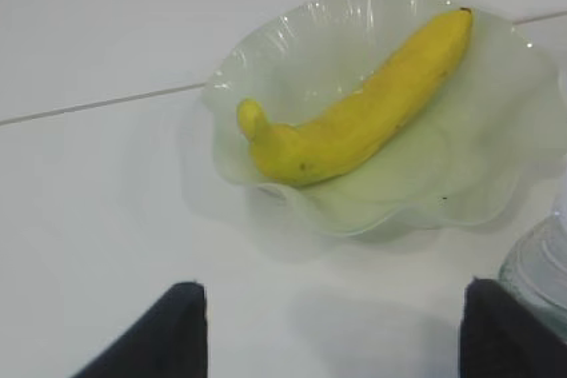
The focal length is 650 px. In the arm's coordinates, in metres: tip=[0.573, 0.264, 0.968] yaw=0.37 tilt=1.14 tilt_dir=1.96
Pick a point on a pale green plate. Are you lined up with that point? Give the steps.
Pale green plate: pixel (507, 123)
Spot straight below the gripper: below the image
Offset right in the image ≈ 0.108 m
Offset up in the image ≈ 0.248 m
Image right, in the arm's axes = (cos(yaw), sin(yaw)) = (cos(0.37), sin(0.37)) = (0.932, 0.362)
Image up, in the arm's axes = (-sin(yaw), cos(yaw)) = (-0.362, 0.932)
Move = offset right * image right + offset up * image up = 0.108 * (0.932, 0.362) + 0.248 * (-0.362, 0.932) = (0.011, 0.270) m
New position = tip + move = (0.573, 0.264) + (0.011, 0.270) = (0.584, 0.534) m
Distance to move = sqrt(0.011^2 + 0.270^2) = 0.270 m
Lined up (within 0.02 m)? 0.270 >= 0.02, so no
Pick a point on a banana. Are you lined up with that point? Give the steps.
Banana: pixel (360, 111)
Spot straight below the gripper: below the image
Offset right in the image ≈ 0.014 m
Offset up in the image ≈ 0.249 m
Image right, in the arm's axes = (cos(yaw), sin(yaw)) = (cos(0.37), sin(0.37)) = (0.932, 0.362)
Image up, in the arm's axes = (-sin(yaw), cos(yaw)) = (-0.362, 0.932)
Move = offset right * image right + offset up * image up = 0.014 * (0.932, 0.362) + 0.249 * (-0.362, 0.932) = (-0.077, 0.237) m
New position = tip + move = (0.573, 0.264) + (-0.077, 0.237) = (0.496, 0.501) m
Distance to move = sqrt((-0.077)^2 + 0.237^2) = 0.249 m
Lined up (within 0.02 m)? 0.249 >= 0.02, so no
